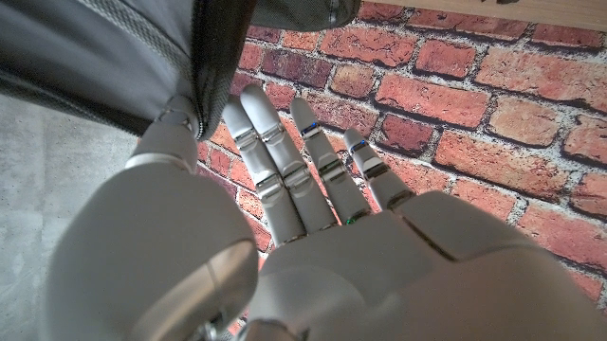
The z-distance from the camera to the spot at x=378, y=85 is 16.7 inches.
The spot at x=487, y=121 is at a depth of 14.2 inches.
Of the spot at x=486, y=151 and the spot at x=330, y=94, nearest the camera position is the spot at x=486, y=151.
The z-distance from the camera to the spot at x=427, y=190 is 15.4 inches.
In camera coordinates, the spot at x=388, y=106 has a depth of 16.4 inches.
The depth at the spot at x=542, y=113 is 13.2 inches.
